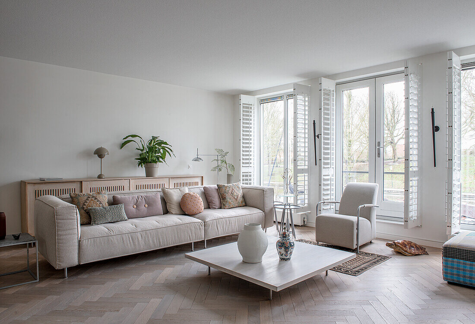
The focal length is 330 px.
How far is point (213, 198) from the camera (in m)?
4.781
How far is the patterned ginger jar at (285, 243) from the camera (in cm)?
292.4
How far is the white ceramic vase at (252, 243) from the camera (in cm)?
287.3
